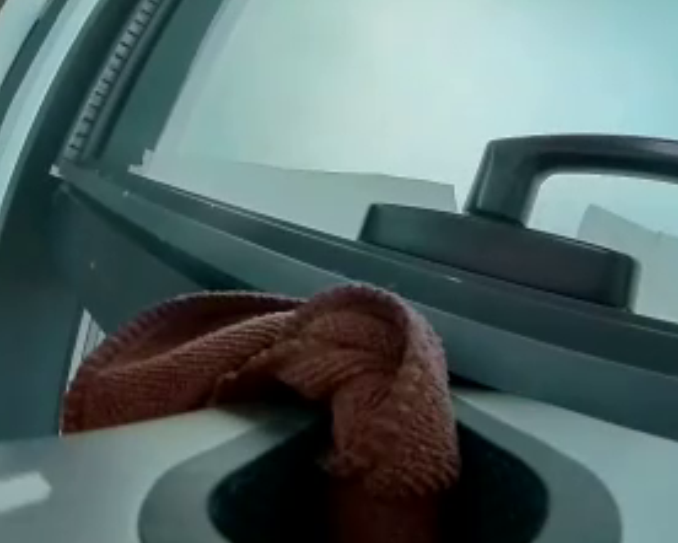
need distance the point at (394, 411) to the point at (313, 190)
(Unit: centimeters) 18.2
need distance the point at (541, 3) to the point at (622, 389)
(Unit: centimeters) 21.9
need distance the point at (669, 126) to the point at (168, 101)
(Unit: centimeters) 44.9
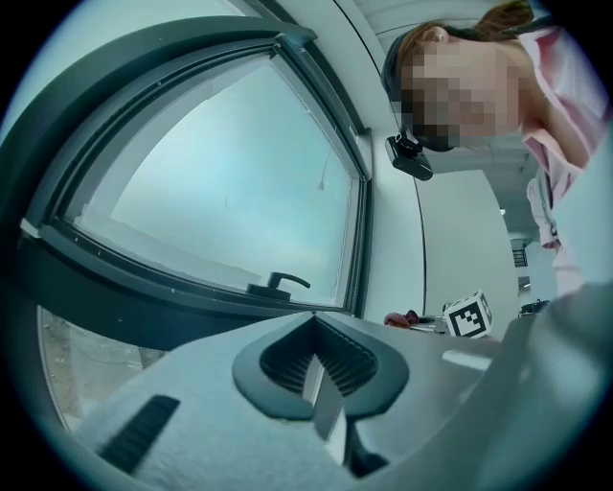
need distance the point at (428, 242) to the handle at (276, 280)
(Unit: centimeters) 68.3
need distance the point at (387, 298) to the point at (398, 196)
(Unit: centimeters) 56.1
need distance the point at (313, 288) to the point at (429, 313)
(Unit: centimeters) 49.9
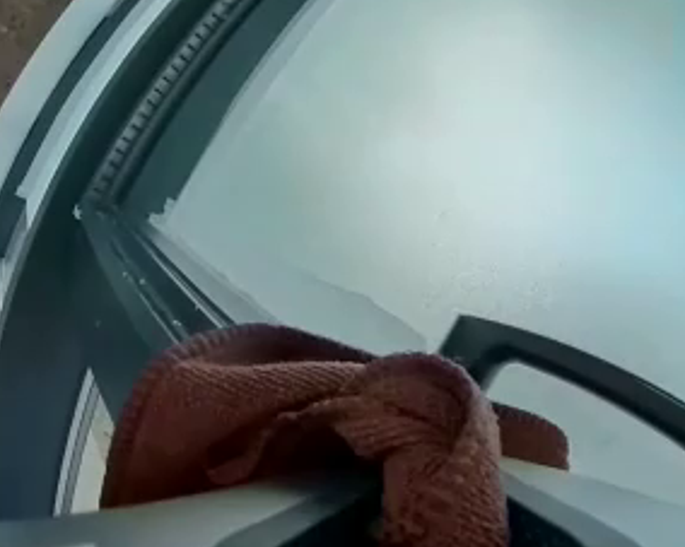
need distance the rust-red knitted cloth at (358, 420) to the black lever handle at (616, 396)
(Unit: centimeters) 8.7
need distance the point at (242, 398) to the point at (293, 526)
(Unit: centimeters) 3.6
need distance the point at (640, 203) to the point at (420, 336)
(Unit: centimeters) 13.3
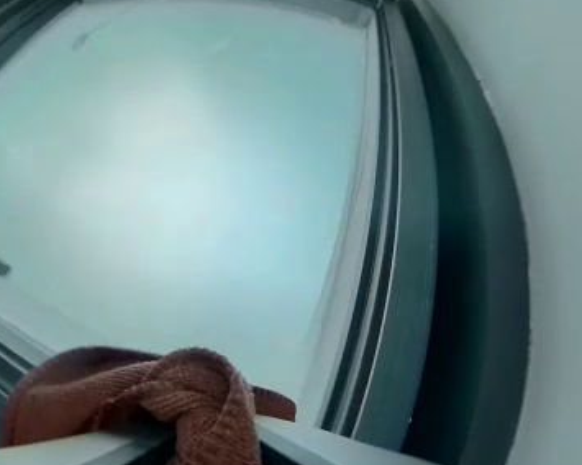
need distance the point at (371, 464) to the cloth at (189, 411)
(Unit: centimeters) 5.8
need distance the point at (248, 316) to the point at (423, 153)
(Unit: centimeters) 18.7
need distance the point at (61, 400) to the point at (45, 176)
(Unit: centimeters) 28.9
